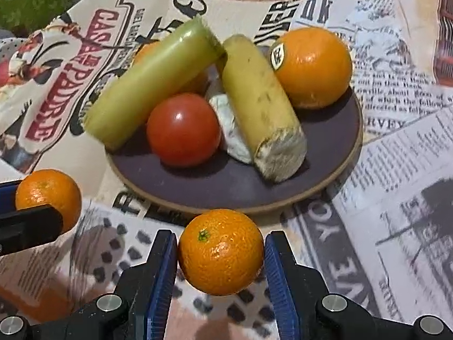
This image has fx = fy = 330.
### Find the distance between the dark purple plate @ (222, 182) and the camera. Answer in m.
~0.213m

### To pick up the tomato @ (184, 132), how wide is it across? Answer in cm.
~4.7cm

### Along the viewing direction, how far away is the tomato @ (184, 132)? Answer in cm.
~19.9cm

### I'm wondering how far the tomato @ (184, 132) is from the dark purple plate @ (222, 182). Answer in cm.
~4.2cm

